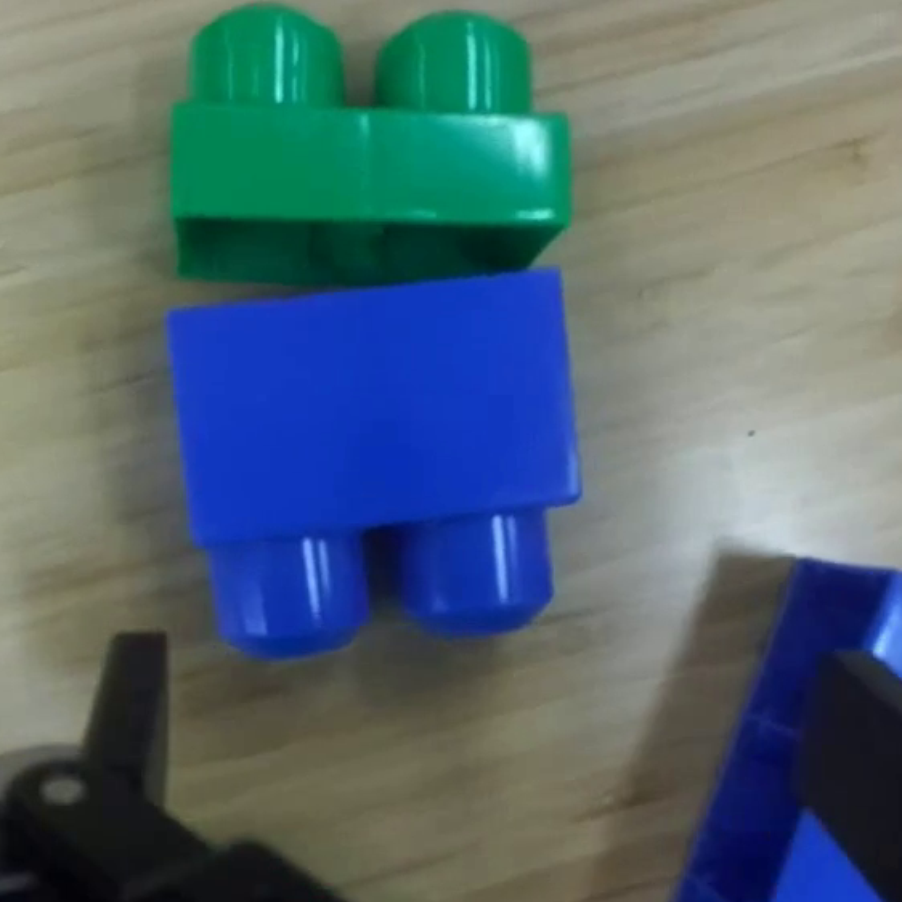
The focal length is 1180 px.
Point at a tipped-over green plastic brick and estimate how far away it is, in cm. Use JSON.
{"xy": [406, 188], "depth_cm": 18.1}
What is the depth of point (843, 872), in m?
0.19
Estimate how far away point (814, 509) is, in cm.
22.2
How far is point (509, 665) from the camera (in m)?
0.22
